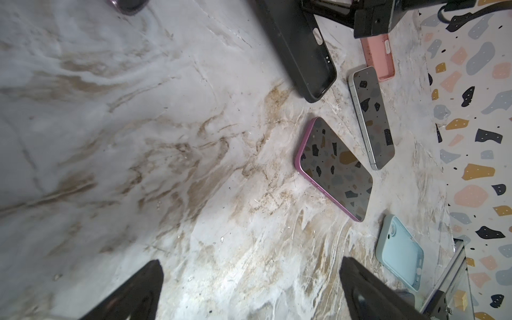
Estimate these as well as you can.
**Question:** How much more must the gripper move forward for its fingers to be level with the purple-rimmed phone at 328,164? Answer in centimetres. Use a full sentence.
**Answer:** The approach depth from the fingertips to the purple-rimmed phone at 328,164 is about 13.7 cm.

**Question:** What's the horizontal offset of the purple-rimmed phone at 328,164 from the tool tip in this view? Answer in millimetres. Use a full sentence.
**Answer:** The side offset from the fingertips to the purple-rimmed phone at 328,164 works out to 95 mm right.

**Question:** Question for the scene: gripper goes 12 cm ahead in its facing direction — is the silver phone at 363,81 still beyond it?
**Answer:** Yes

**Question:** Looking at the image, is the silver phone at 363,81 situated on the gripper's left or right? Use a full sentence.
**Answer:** Measured against the claw, the silver phone at 363,81 lies right.

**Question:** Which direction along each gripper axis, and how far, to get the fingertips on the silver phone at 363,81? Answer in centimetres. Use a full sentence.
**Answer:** Using the gripper's own axes, the move from the fingertips to the silver phone at 363,81 is 17.3 cm right, 7.5 cm up and 23.6 cm forward.

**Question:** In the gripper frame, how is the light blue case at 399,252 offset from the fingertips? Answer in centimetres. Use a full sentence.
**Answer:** Measured from the fingertips in gripper coordinates, the light blue case at 399,252 lies 25.4 cm right, 17.1 cm down and 15.1 cm forward.

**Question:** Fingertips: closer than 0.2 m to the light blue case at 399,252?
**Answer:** No

